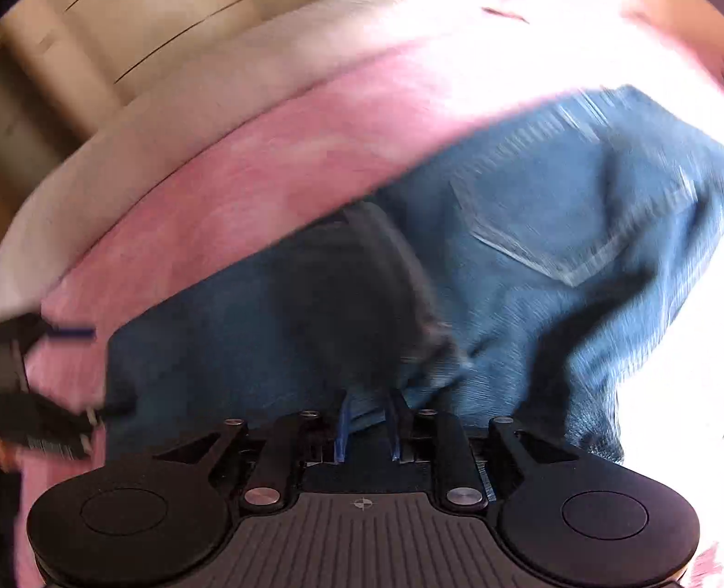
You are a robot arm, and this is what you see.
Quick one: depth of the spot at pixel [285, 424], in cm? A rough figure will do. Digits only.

8

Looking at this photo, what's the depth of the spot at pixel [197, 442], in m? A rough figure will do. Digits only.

0.07

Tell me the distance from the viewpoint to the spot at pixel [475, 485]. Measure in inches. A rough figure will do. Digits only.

2

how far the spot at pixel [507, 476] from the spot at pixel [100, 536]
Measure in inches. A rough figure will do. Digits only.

3

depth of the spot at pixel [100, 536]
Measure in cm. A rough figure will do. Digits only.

3

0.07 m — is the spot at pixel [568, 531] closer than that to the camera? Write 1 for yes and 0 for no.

1

